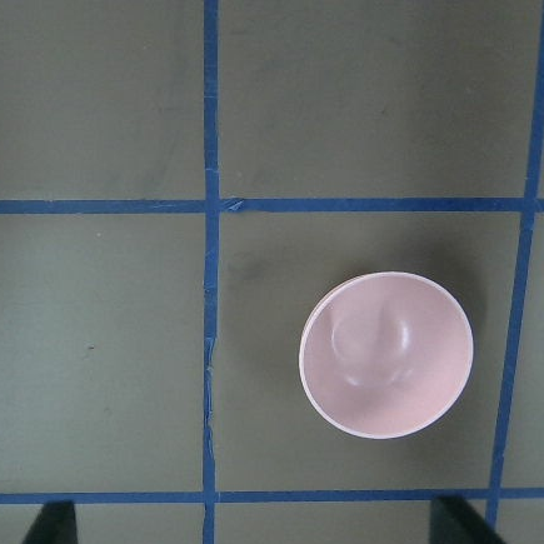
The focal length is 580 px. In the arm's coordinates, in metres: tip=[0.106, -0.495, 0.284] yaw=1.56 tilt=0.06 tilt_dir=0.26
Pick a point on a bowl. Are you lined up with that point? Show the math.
Bowl: at (385, 355)
Spot straight below the gripper: (218, 317)
Error right in the image: about 0.128 m
Error up in the image: about -0.034 m
Image right, in the arm's axes = (cos(yaw), sin(yaw)) = (cos(1.56), sin(1.56)) = (0.011, 1.000)
Image up, in the arm's axes = (-sin(yaw), cos(yaw)) = (-1.000, 0.011)
Move = error right * image right + error up * image up = 0.128 * (0.011, 1.000) + (-0.034) * (-1.000, 0.011) = (0.035, 0.128) m
New position = tip + move = (0.106, -0.495) + (0.035, 0.128) = (0.141, -0.367) m
Length of the move = sqrt(0.035^2 + 0.128^2) = 0.133 m
Lined up (within 0.02 m)? 0.133 >= 0.02, so no
